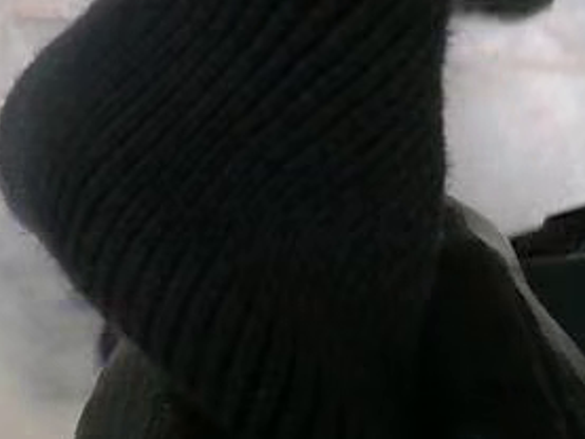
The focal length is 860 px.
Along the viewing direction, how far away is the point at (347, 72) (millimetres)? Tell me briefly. About 58 millimeters from the camera.
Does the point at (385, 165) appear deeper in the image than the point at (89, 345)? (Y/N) N.
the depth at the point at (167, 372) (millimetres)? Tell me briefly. About 61 millimeters from the camera.
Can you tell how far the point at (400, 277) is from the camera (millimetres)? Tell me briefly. It's roughly 66 millimeters from the lens.
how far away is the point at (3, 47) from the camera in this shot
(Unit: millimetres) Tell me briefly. The depth is 732 millimeters.
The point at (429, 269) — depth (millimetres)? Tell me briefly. 69 millimeters, roughly.
